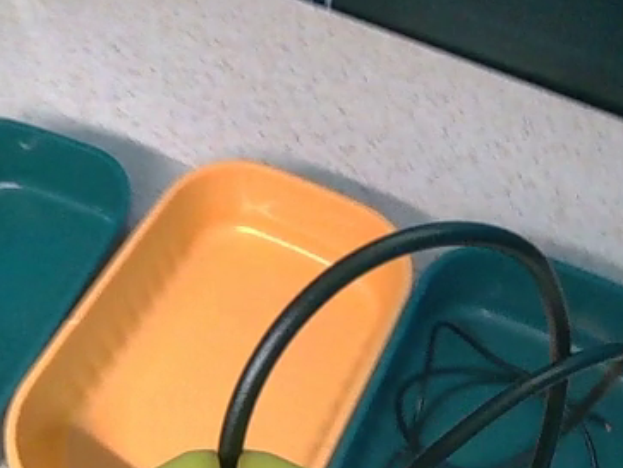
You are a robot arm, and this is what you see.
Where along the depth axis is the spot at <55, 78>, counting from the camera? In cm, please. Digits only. 56.9
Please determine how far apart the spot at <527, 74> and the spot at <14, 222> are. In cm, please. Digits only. 43.1
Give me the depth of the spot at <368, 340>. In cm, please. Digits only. 43.6
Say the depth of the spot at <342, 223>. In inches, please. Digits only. 17.3
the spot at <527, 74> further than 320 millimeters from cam yes
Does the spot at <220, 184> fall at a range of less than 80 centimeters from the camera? yes
